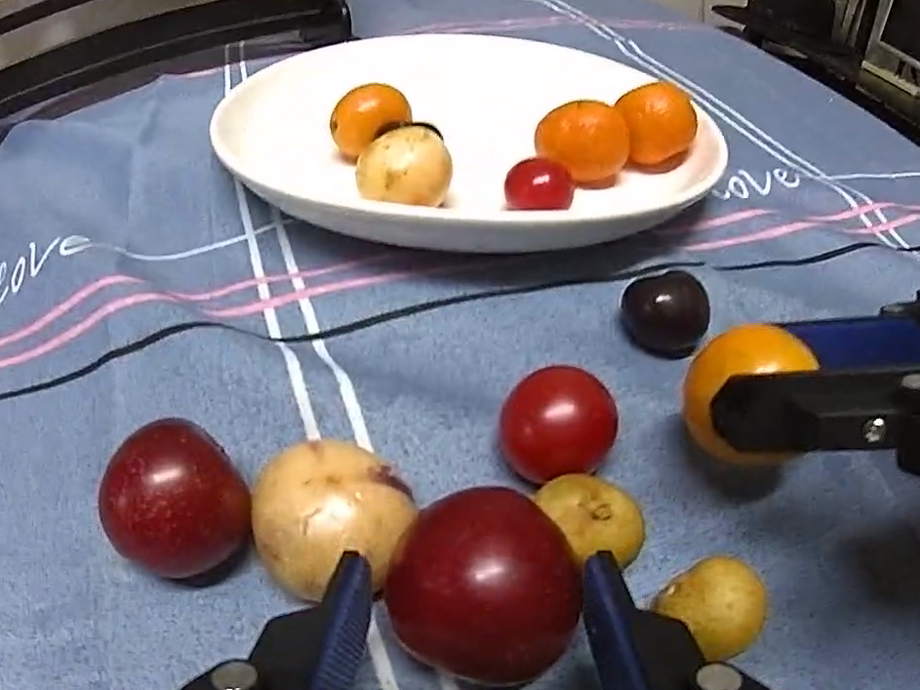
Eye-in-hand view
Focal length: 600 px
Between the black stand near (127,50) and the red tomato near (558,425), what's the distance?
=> 44.6 cm
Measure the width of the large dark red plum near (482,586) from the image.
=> 3.9 cm
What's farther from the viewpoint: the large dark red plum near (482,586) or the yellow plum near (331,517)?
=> the yellow plum
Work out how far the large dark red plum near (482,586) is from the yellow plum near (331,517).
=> 3.9 cm
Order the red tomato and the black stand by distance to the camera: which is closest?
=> the red tomato
